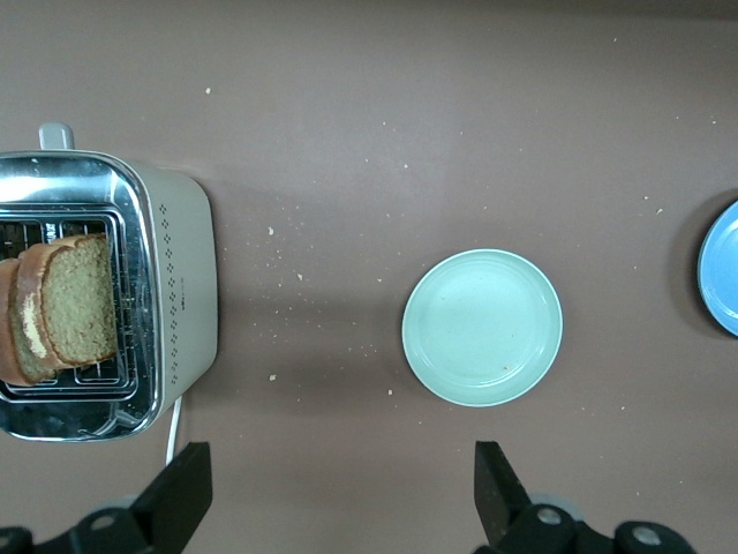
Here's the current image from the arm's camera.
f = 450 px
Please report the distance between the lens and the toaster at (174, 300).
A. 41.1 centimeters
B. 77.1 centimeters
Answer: A. 41.1 centimeters
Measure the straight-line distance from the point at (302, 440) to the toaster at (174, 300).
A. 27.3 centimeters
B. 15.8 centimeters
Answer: A. 27.3 centimeters
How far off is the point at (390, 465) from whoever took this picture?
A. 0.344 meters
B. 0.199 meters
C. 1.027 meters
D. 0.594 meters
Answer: D. 0.594 meters
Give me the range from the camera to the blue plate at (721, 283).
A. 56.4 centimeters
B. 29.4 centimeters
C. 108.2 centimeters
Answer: A. 56.4 centimeters
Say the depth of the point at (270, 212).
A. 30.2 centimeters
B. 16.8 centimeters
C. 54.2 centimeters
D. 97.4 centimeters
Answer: C. 54.2 centimeters
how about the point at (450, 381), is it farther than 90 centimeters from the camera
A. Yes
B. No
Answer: B. No
